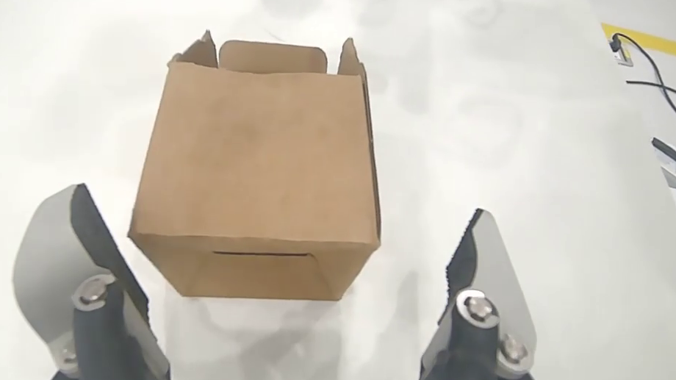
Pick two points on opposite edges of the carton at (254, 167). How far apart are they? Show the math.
Physical size ~ 7.6 cm
Endpoints: (144, 164), (375, 171)
Size in the image = sqrt((375 - 144)**2 + (171 - 164)**2) = 231 px
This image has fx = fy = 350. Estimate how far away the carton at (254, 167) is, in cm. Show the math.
Depth = focal length * physical size / size in the image = 350 * 7.6 / 231 = 11.5 cm
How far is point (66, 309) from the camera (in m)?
0.076
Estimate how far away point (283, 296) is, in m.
0.172
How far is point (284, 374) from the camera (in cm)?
16.1
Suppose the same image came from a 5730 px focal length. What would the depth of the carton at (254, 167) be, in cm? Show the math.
Depth = focal length * physical size / size in the image = 5730 * 7.6 / 231 = 188.5 cm
